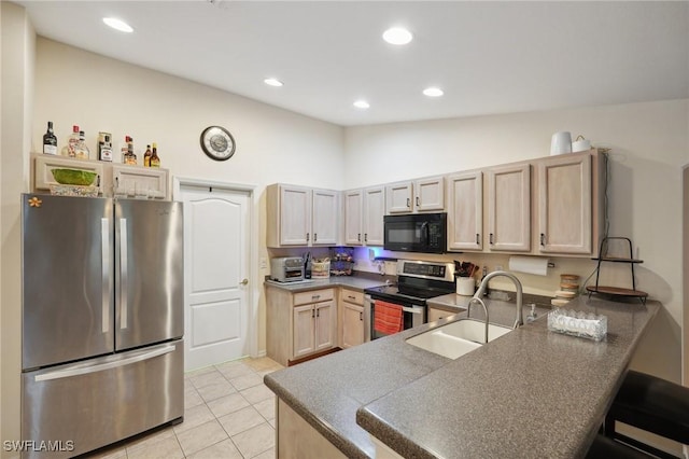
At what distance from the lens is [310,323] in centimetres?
357

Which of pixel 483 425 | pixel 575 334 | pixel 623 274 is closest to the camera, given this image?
pixel 483 425

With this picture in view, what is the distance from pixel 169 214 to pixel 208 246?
1.11 meters

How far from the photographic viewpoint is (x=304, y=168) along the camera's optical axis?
432 centimetres

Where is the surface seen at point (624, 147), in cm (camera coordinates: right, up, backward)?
(223, 66, -244)

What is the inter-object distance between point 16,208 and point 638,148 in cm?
455

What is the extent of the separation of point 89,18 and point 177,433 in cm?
320

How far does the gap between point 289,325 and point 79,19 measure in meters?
3.18

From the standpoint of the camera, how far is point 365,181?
4.46 metres

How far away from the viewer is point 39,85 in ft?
8.20

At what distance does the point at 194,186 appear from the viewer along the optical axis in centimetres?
340

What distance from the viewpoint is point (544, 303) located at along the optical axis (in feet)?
9.05

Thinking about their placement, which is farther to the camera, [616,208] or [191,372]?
[191,372]

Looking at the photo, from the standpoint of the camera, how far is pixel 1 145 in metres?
2.01

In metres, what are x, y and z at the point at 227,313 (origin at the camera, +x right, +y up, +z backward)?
(-1.39, -0.99, -3.64)

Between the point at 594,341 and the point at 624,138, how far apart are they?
6.38ft

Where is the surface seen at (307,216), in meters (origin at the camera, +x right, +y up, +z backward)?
(-0.48, 0.17, -3.94)

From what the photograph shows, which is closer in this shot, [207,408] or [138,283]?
[138,283]

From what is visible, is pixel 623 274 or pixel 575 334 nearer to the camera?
pixel 575 334

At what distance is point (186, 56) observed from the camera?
2.70 m

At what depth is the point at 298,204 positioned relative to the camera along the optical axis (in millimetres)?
3875

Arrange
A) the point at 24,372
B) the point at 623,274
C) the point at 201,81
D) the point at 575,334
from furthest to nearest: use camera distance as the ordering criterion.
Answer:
the point at 201,81 > the point at 623,274 > the point at 24,372 > the point at 575,334

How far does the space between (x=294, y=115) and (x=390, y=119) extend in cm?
132
